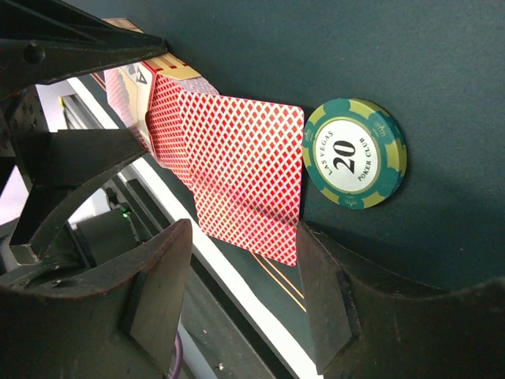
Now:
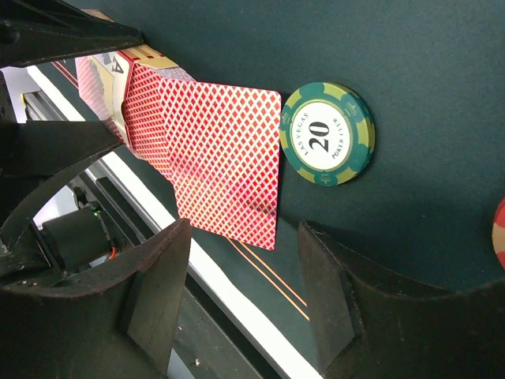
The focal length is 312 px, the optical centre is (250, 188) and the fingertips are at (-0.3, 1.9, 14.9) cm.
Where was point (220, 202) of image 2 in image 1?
[240, 215]
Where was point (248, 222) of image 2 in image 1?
[268, 237]
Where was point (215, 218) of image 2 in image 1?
[235, 230]
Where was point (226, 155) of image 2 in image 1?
[247, 170]
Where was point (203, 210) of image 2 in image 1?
[224, 222]
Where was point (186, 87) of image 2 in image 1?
[205, 100]
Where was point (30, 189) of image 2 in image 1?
[59, 200]
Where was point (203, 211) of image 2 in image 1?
[223, 223]
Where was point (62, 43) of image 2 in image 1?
[87, 58]
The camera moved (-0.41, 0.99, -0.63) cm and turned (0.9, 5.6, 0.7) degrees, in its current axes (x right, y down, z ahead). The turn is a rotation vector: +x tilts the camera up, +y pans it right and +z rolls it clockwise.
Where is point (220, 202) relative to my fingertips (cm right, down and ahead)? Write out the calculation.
Match in image 1: (240, 215)
Lens distortion: small
Without the rotation = (240, 215) rotated by (-0.9, -5.6, -0.7) degrees = (210, 220)
Parallax in y = 220 - 202 = 18 px
Pixels from centre = 220 - 188 = 32 px
Depth = (focal length * move down - pixels from centre * move ahead) / parallax = (312 * 0.99 - 32 * (-0.63)) / 18 = (308.88 - (-20.16)) / 18 = 329.04 / 18 = 18.3 cm
Right of the camera = (x - centre x) * depth / focal length = (220 - 250) * 18.3 / 312 = -1.8 cm
Down from the camera = (y - centre y) * depth / focal length = (202 - 188) * 18.3 / 312 = 0.8 cm
From the fingertips = (right, down, depth) - fingertips = (-1.8, 0.8, 18.3) - (-0.3, 1.9, 14.9) = (-1.5, -1.1, 3.4) cm
Would the fingertips close on that exact spot? no
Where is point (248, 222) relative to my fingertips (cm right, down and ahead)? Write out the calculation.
Match in image 1: (268, 237)
Lens distortion: small
Without the rotation = (268, 237) rotated by (-0.9, -5.6, -0.7) degrees = (238, 242)
Parallax in y = 242 - 222 = 20 px
Pixels from centre = 242 - 188 = 54 px
Depth = (focal length * move down - pixels from centre * move ahead) / parallax = (312 * 0.99 - 54 * (-0.63)) / 20 = (308.88 - (-34.02)) / 20 = 342.9 / 20 = 17.1 cm
Right of the camera = (x - centre x) * depth / focal length = (248 - 250) * 17.1 / 312 = -0.1 cm
Down from the camera = (y - centre y) * depth / focal length = (222 - 188) * 17.1 / 312 = 1.9 cm
From the fingertips = (right, down, depth) - fingertips = (-0.1, 1.9, 17.1) - (-0.3, 1.9, 14.9) = (0.2, 0.0, 2.2) cm
Would the fingertips close on that exact spot? maybe
